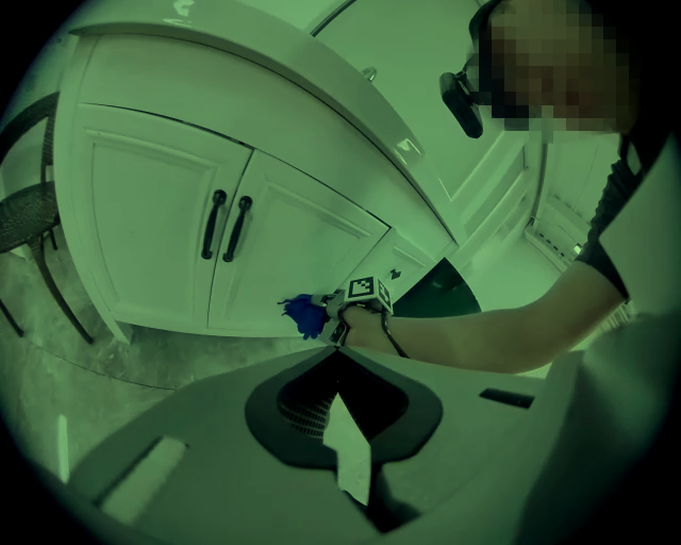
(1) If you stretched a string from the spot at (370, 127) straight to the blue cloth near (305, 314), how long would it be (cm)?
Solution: approximately 39.9 centimeters
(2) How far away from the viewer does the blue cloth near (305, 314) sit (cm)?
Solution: approximately 39.6 centimeters
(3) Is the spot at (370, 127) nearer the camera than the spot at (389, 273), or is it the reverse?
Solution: the spot at (370, 127)
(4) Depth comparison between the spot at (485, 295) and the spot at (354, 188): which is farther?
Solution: the spot at (485, 295)
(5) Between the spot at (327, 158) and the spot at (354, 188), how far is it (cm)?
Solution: approximately 7.1 centimeters
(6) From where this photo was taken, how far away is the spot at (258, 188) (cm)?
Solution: approximately 20.0 centimeters
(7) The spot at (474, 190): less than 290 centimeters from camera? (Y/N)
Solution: Y
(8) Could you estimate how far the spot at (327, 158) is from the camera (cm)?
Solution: approximately 20.2 centimeters
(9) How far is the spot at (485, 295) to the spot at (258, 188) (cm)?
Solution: approximately 374.5 centimeters
